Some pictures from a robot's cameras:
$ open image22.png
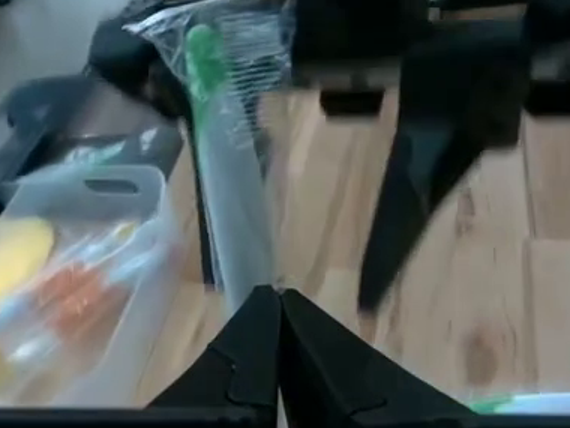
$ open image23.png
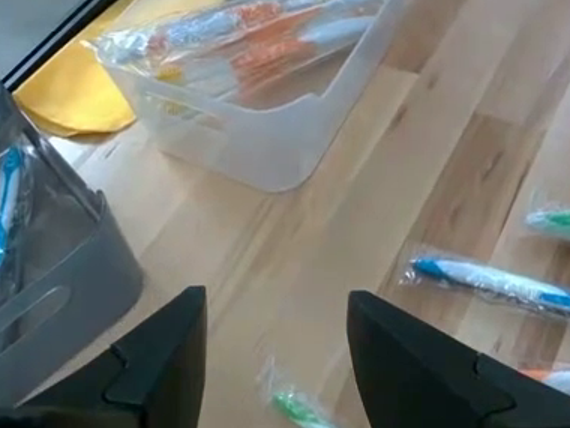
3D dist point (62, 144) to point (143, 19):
14 centimeters
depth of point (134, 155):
34 centimeters
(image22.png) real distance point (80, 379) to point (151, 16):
29 centimeters
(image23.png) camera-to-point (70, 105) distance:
37 centimeters
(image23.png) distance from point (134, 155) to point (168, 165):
3 centimeters
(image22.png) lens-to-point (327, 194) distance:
43 centimeters
